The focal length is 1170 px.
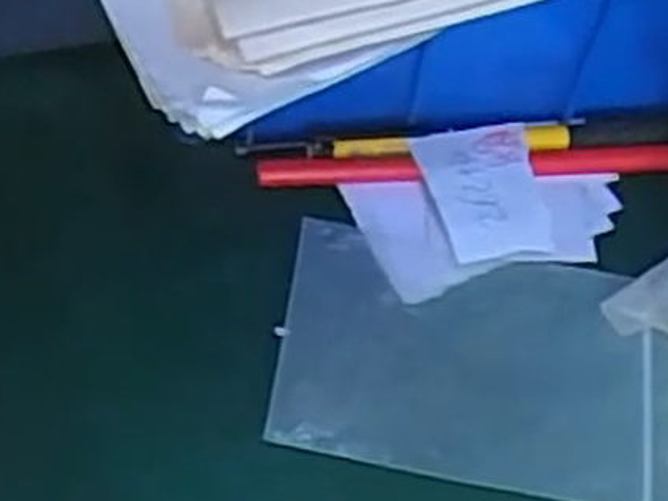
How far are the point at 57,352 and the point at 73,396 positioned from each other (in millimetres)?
15

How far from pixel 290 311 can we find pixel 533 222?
0.084 metres

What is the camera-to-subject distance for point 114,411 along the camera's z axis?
0.349 metres

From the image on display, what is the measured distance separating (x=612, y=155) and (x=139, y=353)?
0.563ft

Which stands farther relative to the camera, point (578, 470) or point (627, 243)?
point (627, 243)

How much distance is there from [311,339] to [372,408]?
1.14 inches

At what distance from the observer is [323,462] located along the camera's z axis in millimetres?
344

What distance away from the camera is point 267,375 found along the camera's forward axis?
35.8cm

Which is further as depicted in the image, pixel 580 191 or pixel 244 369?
pixel 580 191

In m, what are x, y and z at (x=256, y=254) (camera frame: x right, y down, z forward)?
(-0.025, 0.001, 0.376)

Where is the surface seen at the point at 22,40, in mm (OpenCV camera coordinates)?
(-113, -76, 420)

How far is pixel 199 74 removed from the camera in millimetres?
292

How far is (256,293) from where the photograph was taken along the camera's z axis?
36.8 centimetres

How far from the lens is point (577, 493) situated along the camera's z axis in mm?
344

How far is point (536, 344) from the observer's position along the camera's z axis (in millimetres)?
370

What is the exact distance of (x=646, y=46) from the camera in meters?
0.380

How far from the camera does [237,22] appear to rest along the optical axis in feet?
0.941

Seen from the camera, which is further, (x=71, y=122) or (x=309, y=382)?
(x=71, y=122)

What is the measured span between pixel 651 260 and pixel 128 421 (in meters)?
0.172

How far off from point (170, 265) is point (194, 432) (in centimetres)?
5.8

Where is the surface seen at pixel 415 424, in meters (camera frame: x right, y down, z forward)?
(0.024, 0.052, 0.352)
